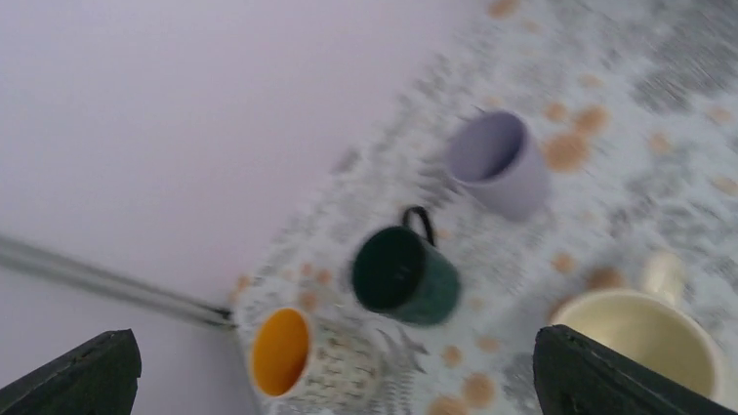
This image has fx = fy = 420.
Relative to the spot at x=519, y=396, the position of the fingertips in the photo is higher.
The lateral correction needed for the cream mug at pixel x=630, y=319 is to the right.
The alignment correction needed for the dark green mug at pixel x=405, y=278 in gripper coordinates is 8.3 cm to the right and 21.0 cm down.
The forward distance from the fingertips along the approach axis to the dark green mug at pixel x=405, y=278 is 31.8 cm.
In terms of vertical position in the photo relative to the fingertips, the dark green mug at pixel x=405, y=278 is further up.
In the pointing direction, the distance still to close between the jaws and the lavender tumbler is 32.1 cm.
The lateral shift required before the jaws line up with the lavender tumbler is 16.2 cm to the right.
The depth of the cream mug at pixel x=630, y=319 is 29.1 cm.
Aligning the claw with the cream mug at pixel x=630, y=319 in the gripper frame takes 20.8 cm to the right and 12.9 cm down.
